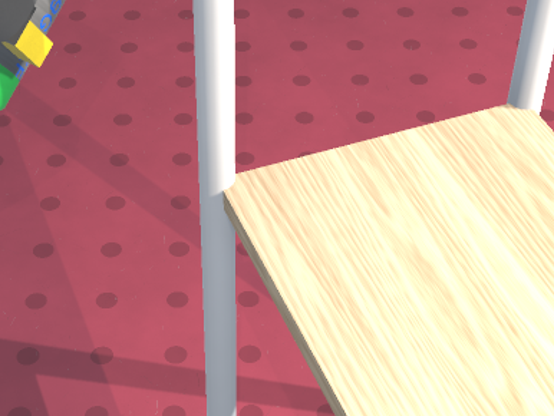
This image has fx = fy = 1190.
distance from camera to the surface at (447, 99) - 1.062 m
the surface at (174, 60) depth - 1.096 m
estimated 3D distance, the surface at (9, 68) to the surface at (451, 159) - 0.226 m
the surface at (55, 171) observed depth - 0.984 m
